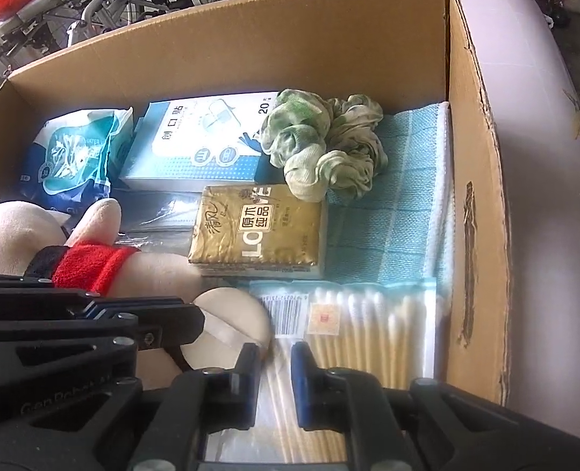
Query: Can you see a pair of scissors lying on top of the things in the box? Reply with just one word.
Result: No
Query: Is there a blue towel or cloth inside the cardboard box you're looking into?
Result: Yes, a light blue cloth lies along the right side of the box.
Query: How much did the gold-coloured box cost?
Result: I can't tell from the photo.
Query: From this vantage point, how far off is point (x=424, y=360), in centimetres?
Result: 18.0 cm
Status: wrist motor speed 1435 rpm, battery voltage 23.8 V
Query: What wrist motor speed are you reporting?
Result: 1435 rpm
